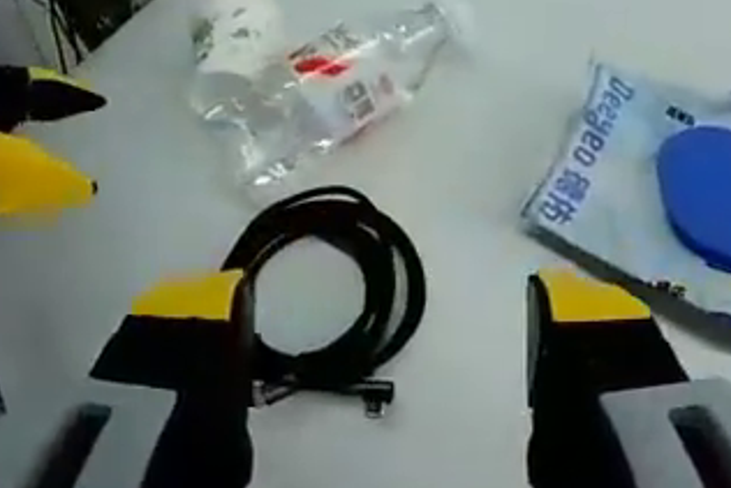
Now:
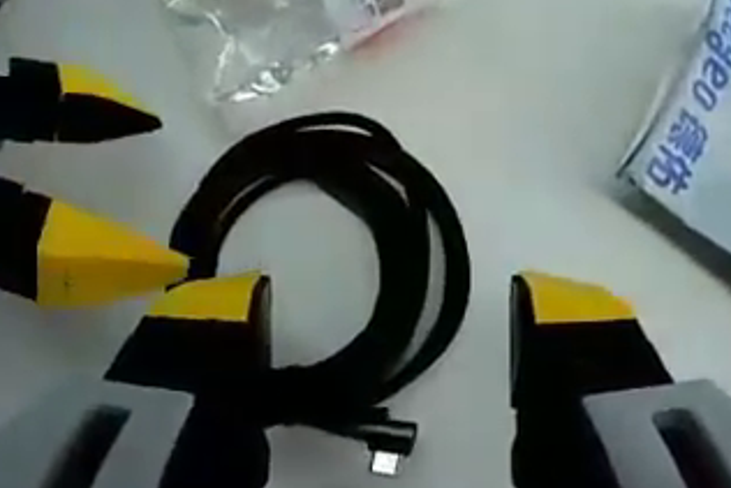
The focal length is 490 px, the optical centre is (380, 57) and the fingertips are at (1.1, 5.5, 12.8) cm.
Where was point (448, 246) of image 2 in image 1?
[409, 267]
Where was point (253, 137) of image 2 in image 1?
[271, 208]
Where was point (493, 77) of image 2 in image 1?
[438, 155]
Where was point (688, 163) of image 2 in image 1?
[573, 203]
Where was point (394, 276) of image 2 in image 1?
[373, 290]
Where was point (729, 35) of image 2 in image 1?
[605, 112]
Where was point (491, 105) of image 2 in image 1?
[436, 174]
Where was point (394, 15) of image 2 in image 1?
[368, 118]
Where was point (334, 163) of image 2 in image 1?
[330, 222]
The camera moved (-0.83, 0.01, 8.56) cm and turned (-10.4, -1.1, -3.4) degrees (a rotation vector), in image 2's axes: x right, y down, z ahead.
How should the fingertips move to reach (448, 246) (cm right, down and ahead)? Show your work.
In image 1: (409, 267)
Lens distortion: too large to triangulate
Depth ≈ 14.8 cm
Right of the camera ≈ 2.2 cm
Down from the camera ≈ 6.1 cm
From the fingertips = (right, down, depth) − fingertips = (2.2, 6.1, 14.8) − (1.1, 5.5, 12.8) = (1.1, 0.6, 2.0) cm
Between the fingers? no
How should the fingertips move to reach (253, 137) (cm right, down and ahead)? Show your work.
In image 1: (271, 208)
Lens distortion: too large to triangulate
Depth ≈ 18.8 cm
Right of the camera ≈ -5.0 cm
Down from the camera ≈ 3.2 cm
From the fingertips = (right, down, depth) − fingertips = (-5.0, 3.2, 18.8) − (1.1, 5.5, 12.8) = (-6.1, -2.3, 6.0) cm
Between the fingers? no
